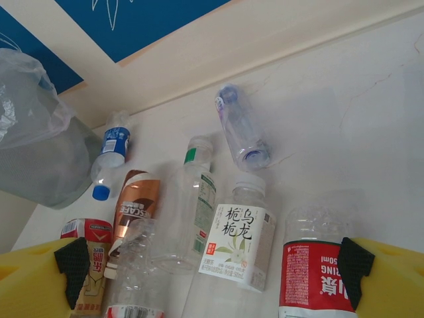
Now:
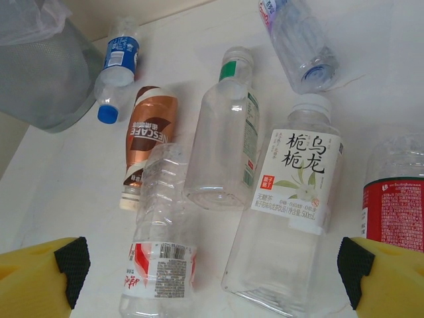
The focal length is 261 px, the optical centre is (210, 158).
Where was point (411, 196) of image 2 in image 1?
[302, 255]
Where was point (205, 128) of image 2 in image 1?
[167, 205]
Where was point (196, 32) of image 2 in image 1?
[174, 120]
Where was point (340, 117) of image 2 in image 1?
[277, 189]
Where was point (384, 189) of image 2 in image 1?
[288, 251]
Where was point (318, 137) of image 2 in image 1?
[249, 209]
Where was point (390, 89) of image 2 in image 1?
[311, 164]
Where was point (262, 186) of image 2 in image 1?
[207, 252]
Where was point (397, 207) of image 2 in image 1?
[294, 264]
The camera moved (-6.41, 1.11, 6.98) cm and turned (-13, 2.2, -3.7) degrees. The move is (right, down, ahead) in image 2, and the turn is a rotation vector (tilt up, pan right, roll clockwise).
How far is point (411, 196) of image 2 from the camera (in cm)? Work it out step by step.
In image 1: (302, 255)
Lens distortion: small
Without the rotation = (302, 255) rotated by (13, -2.2, 3.7) degrees = (282, 196)
Shift in x = 282 - 411 = -129 px
Pixels from centre = 282 - 210 = 72 px
Depth = (focal length * move right - pixels from centre * move ahead) / shift = (261 * (-6.41) - 72 * 6.98) / (-129) = (-1673.01 - 502.56) / (-129) = -2175.57 / (-129) = 16.9 cm
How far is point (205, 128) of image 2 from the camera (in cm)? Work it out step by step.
In image 1: (167, 205)
Lens distortion: small
Without the rotation = (167, 205) rotated by (13, -2.2, 3.7) degrees = (156, 142)
Shift in x = 156 - 205 = -49 px
Pixels from centre = 156 - 210 = -54 px
Depth = (focal length * move right - pixels from centre * move ahead) / shift = (261 * (-6.41) - (-54) * 6.98) / (-49) = (-1673.01 - (-376.92)) / (-49) = -1296.09 / (-49) = 26.5 cm
